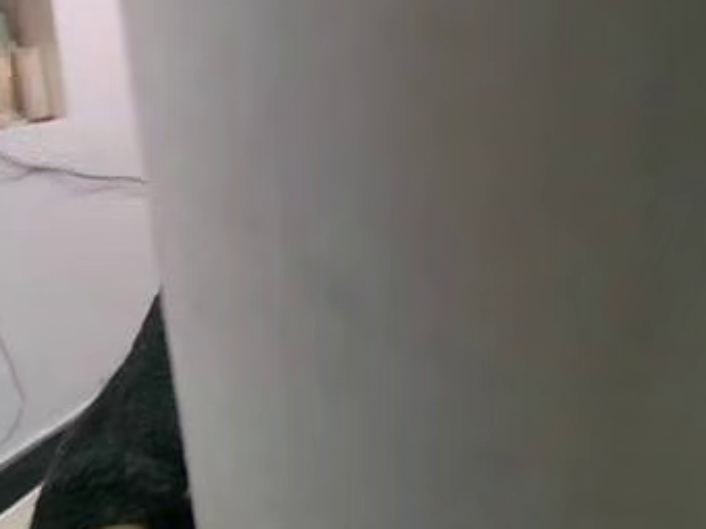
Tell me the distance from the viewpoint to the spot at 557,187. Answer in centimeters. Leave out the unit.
5.1
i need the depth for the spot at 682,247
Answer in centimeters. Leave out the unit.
5.2
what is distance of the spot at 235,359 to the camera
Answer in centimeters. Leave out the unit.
6.3
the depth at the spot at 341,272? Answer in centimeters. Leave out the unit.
5.6
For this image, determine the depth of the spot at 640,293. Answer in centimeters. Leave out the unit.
5.3
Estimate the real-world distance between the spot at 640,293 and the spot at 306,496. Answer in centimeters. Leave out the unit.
2.8
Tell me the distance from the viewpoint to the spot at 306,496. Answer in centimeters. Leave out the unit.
6.4
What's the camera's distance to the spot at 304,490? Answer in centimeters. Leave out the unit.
6.4
